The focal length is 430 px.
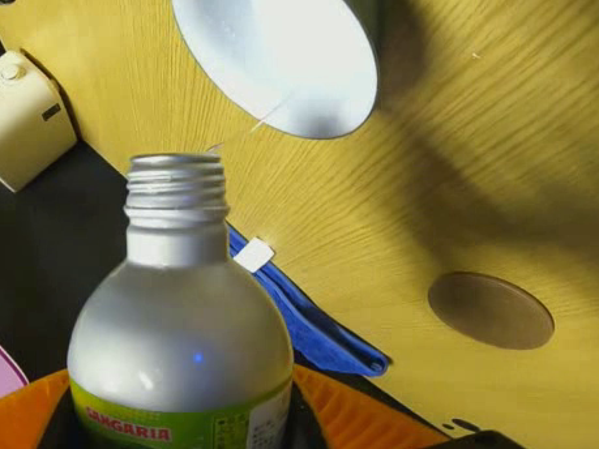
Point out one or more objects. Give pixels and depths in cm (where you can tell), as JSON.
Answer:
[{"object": "round brown coaster", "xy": [490, 309]}, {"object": "white teacup", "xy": [281, 35]}, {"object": "silver bottle", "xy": [180, 355], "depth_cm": 8.7}]

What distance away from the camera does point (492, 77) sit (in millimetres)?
163

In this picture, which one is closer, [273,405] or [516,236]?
[273,405]

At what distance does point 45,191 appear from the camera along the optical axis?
49.8cm

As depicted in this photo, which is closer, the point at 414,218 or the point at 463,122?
the point at 463,122

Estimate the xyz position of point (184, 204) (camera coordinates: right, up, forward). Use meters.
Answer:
(-0.027, 0.005, 0.095)

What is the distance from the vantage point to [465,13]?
144 millimetres

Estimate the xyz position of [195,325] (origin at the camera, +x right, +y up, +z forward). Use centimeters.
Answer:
(-2.3, -2.7, 9.1)

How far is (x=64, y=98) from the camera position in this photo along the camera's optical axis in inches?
18.01

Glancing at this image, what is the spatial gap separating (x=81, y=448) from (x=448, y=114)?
219mm

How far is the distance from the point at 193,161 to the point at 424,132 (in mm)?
155

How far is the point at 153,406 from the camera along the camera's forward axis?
84mm

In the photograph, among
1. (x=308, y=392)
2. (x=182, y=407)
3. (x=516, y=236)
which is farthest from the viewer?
(x=516, y=236)

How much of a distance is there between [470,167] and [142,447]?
0.21 m

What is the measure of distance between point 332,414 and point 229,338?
50 millimetres

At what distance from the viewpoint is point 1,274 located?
428mm

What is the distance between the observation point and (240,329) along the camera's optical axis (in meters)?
0.10

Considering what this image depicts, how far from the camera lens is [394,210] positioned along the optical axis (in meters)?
0.28
